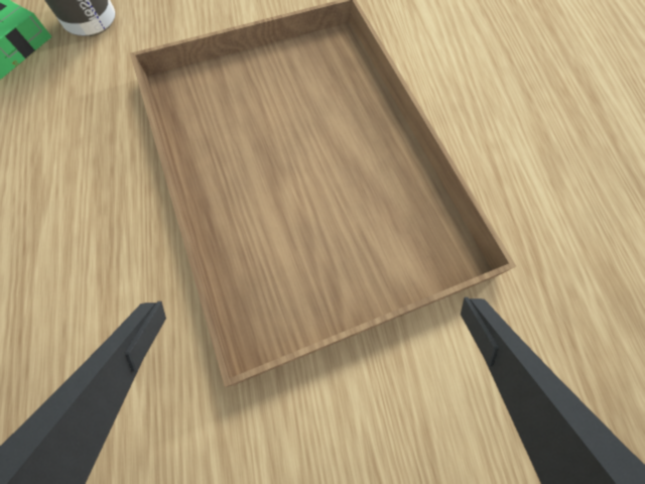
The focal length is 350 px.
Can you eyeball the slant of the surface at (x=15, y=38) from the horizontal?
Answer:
90 deg.
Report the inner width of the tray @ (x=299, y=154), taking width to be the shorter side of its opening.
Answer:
21 cm.
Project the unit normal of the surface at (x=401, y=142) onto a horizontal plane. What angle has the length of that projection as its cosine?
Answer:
90 deg.
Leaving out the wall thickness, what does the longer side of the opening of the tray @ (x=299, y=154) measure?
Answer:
29 cm.
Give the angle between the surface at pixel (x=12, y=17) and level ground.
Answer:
0 deg.
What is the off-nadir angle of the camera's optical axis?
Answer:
20 deg.
